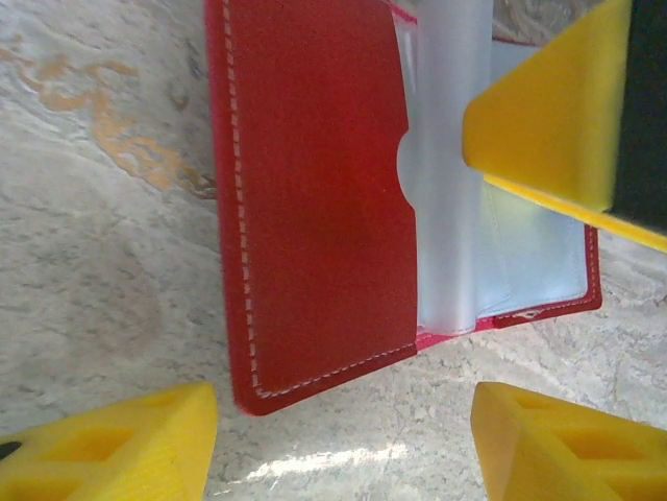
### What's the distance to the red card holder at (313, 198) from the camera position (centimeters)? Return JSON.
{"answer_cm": 9.9}

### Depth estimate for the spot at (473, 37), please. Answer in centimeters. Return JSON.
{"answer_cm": 11.2}

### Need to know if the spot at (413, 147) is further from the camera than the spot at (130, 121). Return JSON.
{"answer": true}

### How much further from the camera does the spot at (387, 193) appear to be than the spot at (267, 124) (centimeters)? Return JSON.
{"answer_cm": 2.2}

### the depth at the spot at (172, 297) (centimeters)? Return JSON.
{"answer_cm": 10.0}

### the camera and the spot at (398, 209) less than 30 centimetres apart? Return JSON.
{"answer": true}

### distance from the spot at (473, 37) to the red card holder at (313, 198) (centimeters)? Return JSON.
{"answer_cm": 6.5}

